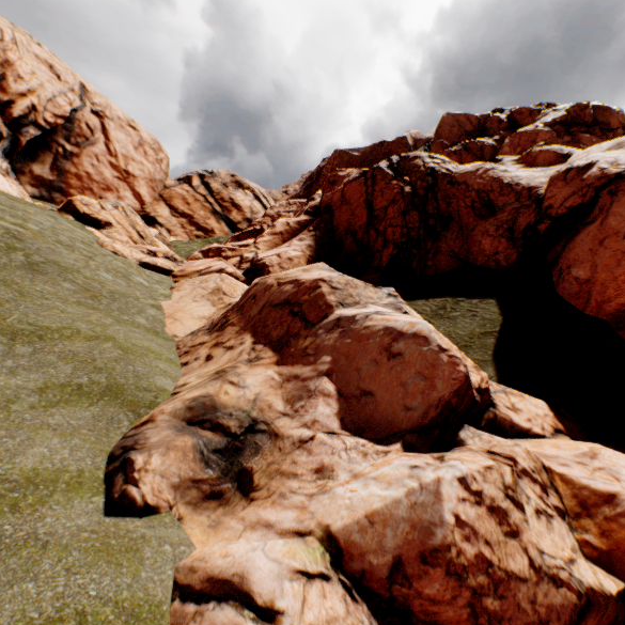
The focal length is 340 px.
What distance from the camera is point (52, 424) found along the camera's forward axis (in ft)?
26.9

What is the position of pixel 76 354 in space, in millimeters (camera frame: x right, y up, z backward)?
(-7459, -1314, -10655)

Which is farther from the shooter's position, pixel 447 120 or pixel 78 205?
pixel 447 120

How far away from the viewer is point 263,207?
57137 mm

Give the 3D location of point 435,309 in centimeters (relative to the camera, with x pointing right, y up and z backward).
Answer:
(811, 21, -2276)

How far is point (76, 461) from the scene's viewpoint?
7.59m

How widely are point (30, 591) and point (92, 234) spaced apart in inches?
1043

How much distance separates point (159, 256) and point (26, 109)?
66.4ft

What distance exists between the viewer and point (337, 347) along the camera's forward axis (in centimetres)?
1103

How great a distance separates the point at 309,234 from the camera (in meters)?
32.2

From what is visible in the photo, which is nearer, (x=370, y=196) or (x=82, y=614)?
(x=82, y=614)

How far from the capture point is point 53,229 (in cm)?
1943

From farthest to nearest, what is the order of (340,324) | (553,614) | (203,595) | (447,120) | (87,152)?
(447,120)
(87,152)
(340,324)
(553,614)
(203,595)

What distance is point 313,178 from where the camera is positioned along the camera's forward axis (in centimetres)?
6549

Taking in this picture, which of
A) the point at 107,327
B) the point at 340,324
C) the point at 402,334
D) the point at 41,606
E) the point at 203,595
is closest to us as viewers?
the point at 41,606

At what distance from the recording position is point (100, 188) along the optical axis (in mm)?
41036

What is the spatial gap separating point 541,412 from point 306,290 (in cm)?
1049

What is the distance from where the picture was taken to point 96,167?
40412 mm

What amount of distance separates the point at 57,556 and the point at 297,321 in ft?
28.8

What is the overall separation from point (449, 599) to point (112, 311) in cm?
1551

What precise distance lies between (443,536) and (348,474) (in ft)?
7.52

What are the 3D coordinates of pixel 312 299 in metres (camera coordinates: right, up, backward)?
(-0.01, 0.49, -12.94)

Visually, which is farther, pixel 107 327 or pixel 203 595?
pixel 107 327
